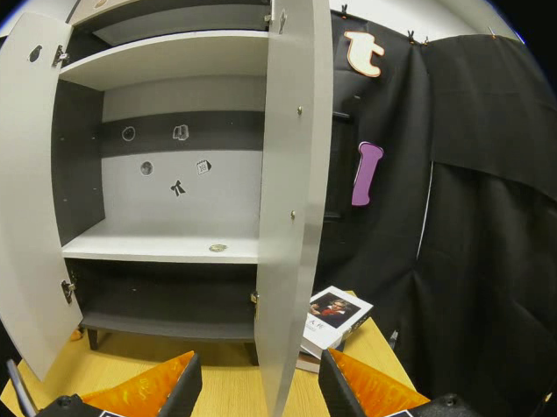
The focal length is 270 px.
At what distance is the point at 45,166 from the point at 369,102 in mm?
1095

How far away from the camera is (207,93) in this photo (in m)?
0.587

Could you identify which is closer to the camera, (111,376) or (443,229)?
(111,376)

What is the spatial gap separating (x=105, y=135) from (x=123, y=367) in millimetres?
703

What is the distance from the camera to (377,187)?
1.045 m

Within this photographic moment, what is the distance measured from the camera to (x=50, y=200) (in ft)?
1.282

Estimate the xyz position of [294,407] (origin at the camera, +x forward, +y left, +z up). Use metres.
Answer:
(0.401, -0.047, -0.461)

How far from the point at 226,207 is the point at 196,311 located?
296mm

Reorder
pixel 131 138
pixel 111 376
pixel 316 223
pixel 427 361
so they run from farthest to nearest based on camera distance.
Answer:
pixel 427 361 → pixel 131 138 → pixel 111 376 → pixel 316 223

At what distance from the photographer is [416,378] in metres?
0.892

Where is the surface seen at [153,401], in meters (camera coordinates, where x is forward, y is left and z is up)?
(0.071, 0.051, -0.088)

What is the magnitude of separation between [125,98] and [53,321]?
65.2cm

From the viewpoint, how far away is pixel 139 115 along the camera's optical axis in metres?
0.583

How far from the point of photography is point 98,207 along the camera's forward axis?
59.2 cm

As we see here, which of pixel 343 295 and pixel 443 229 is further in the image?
pixel 443 229

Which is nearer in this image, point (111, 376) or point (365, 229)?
point (111, 376)

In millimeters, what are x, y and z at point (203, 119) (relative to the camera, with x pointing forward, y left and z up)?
(605, 176, 262)

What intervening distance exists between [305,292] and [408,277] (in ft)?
3.692

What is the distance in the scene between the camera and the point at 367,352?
57.4cm

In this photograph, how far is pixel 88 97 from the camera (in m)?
0.470

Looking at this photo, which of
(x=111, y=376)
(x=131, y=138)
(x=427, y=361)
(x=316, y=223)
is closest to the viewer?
(x=316, y=223)

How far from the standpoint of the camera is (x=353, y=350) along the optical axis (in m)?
0.582

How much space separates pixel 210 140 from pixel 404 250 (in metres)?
0.972
